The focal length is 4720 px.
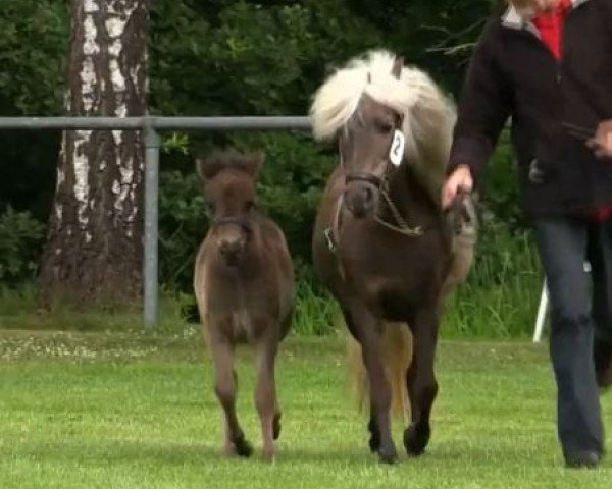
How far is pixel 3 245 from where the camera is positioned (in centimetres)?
3862

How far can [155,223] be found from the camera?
103ft

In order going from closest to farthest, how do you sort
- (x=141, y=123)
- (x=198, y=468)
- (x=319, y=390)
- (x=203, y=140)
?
(x=198, y=468), (x=319, y=390), (x=141, y=123), (x=203, y=140)

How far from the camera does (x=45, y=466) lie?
18656 millimetres

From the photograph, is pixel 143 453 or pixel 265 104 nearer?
pixel 143 453

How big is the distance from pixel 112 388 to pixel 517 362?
3848 millimetres

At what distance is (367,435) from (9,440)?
220 cm

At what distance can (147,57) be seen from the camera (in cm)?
3494

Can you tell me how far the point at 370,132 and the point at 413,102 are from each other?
0.65m

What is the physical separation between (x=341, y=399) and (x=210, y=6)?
20246mm

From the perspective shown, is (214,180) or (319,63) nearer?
(214,180)

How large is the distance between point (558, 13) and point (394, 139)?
4.21ft

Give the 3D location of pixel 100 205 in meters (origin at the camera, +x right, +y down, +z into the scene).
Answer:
(-1.44, -0.28, 33.06)

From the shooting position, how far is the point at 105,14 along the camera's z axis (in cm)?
3353

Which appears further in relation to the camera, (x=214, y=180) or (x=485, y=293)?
(x=485, y=293)

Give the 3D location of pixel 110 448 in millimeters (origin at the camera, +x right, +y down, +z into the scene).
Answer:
(-854, 894, 20641)

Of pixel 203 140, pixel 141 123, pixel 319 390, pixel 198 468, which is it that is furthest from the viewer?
pixel 203 140

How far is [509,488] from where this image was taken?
56.2 feet

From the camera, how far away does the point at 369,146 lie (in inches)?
763

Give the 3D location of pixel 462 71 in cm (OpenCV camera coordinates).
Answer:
(149, -165, 4497)

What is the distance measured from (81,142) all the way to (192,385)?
6.55m

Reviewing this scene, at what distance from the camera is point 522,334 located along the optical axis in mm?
32062

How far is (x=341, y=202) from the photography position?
20.6 m
